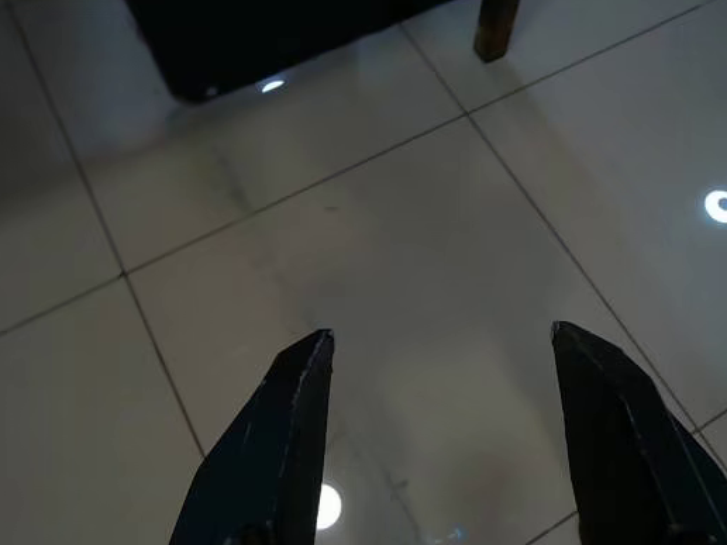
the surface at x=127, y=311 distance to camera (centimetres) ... 77.5
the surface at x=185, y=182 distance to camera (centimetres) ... 84.5
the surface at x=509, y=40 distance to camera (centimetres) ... 91.9
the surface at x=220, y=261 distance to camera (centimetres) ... 80.0
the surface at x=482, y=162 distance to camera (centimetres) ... 84.2
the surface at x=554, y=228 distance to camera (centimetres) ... 80.5
